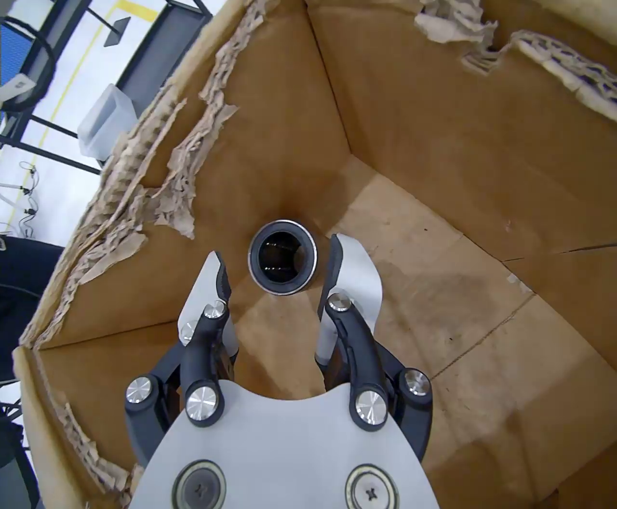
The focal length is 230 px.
From the viewpoint of this shot, is the point at x=137, y=57 under 50 centimeters away? No.
Is the separation between the point at x=174, y=62 and the camera under 200 centimeters? Yes.
Less than 30 centimeters from the camera: is that where the point at x=131, y=116 is? No.
Find the real distance, not the image one, between the point at x=174, y=62 and the point at x=137, y=57. 23 centimeters.
Tell me the distance between the camera and the point at x=63, y=230. 170 centimeters.
Depth order question: does the point at x=57, y=203 come after the point at x=128, y=81 going away from the camera? Yes.
Measure the straight-line distance from the point at x=63, y=230 to the point at x=131, y=116. 147 centimeters.
